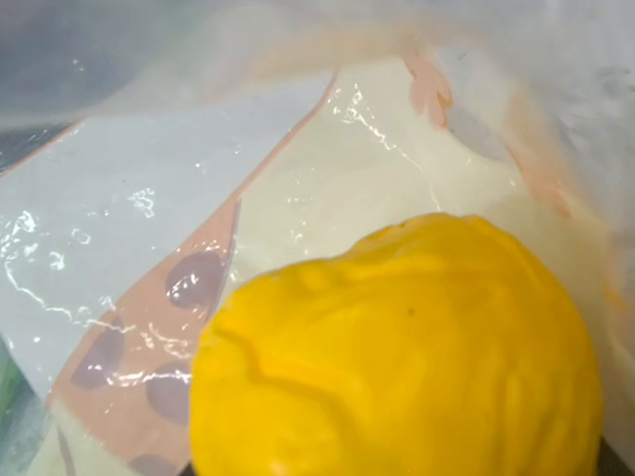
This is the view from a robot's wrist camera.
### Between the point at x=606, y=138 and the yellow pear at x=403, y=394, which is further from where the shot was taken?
The point at x=606, y=138.

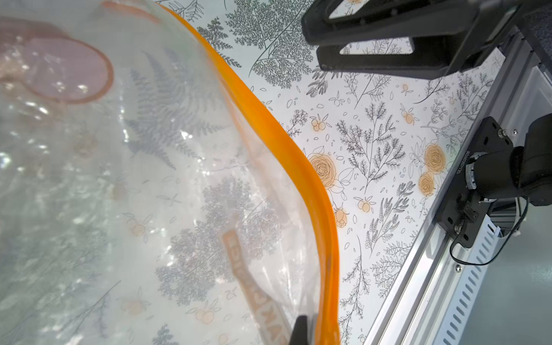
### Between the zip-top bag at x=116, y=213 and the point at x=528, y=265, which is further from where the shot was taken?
The point at x=528, y=265.

